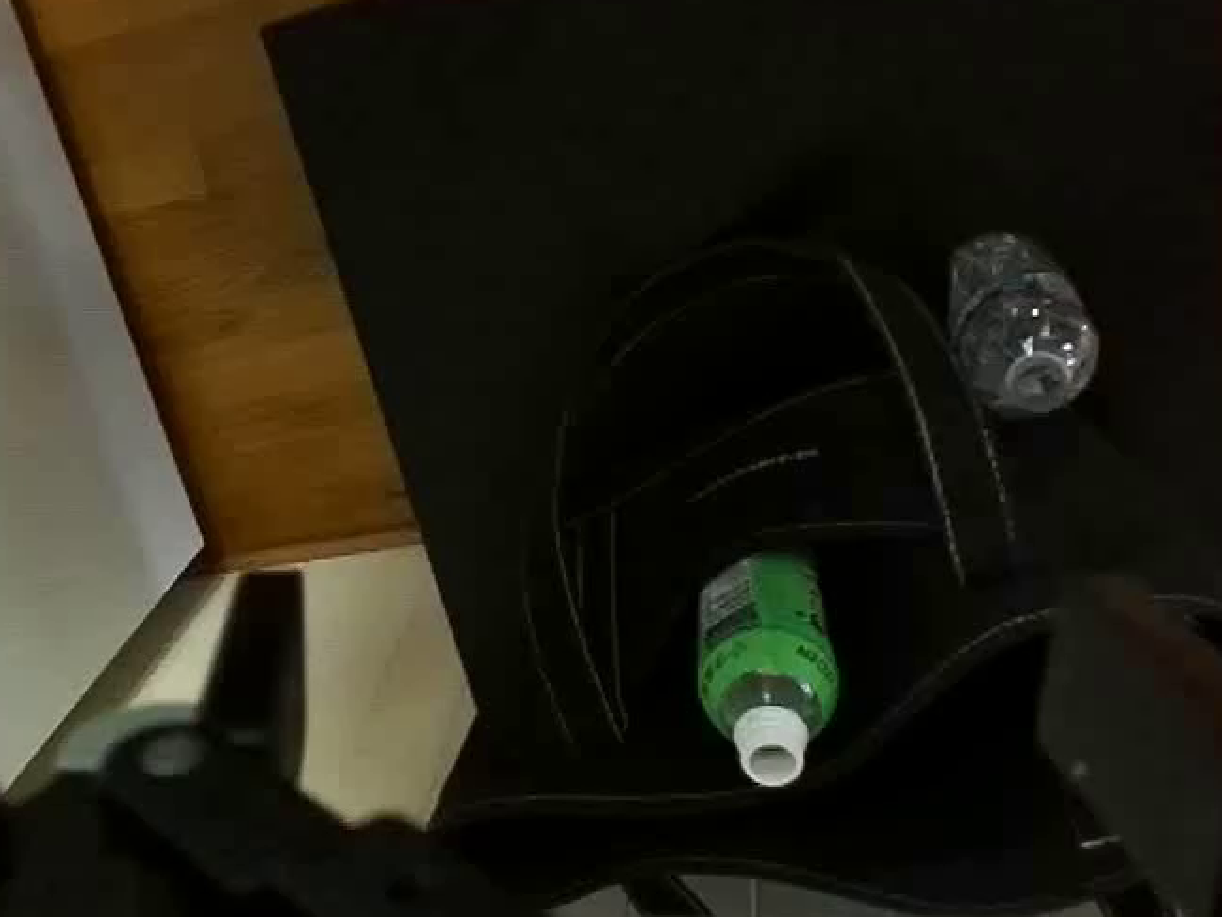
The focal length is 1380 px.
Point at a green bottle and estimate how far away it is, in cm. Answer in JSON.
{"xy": [766, 640], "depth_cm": 64.7}
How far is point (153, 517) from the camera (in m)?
1.455
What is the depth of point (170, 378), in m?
1.525
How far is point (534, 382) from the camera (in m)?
0.937
